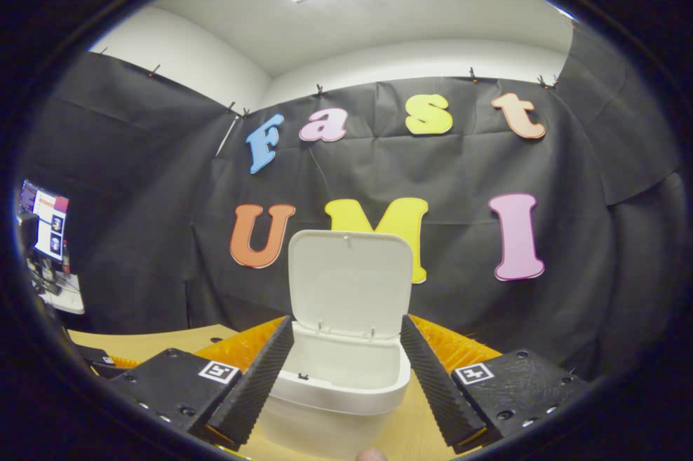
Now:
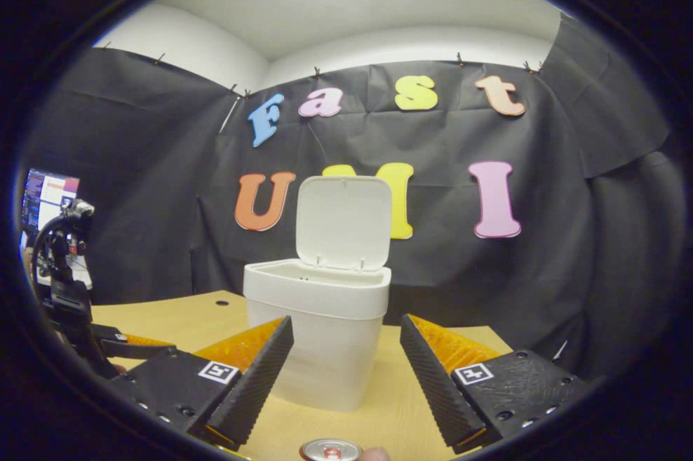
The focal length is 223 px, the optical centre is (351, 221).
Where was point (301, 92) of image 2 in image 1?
[303, 113]
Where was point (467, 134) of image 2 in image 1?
[485, 161]
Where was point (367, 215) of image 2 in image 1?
[380, 279]
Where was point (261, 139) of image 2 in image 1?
[259, 165]
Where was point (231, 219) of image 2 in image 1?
[226, 252]
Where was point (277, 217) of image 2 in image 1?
[275, 255]
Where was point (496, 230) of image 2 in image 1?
[518, 272]
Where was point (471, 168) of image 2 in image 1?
[492, 203]
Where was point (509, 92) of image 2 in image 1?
[528, 112]
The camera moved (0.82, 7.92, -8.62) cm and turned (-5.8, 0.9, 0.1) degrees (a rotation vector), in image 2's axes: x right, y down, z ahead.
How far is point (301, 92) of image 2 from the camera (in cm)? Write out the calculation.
In image 1: (303, 113)
Lens distortion: too large to triangulate
Depth: about 103.0 cm
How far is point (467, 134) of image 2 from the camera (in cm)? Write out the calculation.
In image 1: (485, 161)
Lens distortion: too large to triangulate
Depth: about 68.9 cm
